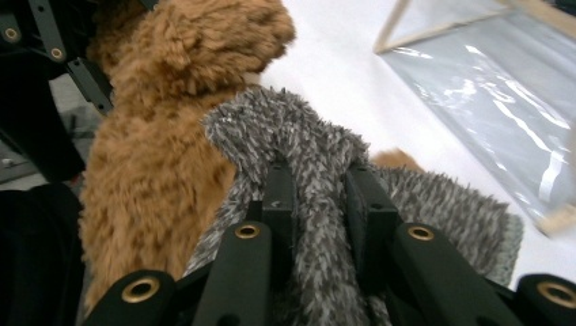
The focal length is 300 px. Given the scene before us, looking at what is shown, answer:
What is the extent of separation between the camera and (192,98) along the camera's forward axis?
0.166 m

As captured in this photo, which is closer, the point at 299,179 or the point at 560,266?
the point at 299,179

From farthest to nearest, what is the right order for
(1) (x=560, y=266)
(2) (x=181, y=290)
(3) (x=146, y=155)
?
1. (1) (x=560, y=266)
2. (3) (x=146, y=155)
3. (2) (x=181, y=290)

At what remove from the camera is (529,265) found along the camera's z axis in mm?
196

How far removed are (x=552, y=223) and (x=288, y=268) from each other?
22.6 centimetres

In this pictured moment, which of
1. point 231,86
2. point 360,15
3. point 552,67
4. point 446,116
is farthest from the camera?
point 360,15

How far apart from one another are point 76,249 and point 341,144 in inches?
13.03

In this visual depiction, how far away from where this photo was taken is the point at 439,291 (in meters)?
0.051

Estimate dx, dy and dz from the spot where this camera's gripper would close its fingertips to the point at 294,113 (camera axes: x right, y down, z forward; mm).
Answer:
(-6, -28, 13)

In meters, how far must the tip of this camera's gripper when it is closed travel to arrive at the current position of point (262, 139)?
0.024

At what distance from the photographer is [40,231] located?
305mm

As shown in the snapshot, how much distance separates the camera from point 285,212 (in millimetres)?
73

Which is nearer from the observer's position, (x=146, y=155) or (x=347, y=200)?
(x=347, y=200)

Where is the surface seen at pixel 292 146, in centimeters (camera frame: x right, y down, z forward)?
(0.2, -0.6, 10.6)

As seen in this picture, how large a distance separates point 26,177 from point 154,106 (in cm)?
136.2

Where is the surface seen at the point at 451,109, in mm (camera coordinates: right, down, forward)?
(160, -52, 286)

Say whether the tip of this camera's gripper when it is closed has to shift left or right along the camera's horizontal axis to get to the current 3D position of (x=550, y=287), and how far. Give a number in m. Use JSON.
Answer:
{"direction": "right", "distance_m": 0.040}

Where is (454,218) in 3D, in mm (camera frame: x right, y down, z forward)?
(53, 17, 93)

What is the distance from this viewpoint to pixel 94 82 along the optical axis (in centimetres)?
17.4

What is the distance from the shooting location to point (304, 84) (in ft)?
1.061

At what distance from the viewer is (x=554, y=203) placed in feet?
0.722

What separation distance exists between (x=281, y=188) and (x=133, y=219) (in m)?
0.091

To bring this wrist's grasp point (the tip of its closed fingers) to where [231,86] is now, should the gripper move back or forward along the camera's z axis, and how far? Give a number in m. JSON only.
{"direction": "forward", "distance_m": 0.058}

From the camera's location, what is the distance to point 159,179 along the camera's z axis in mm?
143

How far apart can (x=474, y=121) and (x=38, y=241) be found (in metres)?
0.441

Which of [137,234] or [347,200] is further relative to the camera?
[137,234]

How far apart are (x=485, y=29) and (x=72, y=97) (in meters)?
1.689
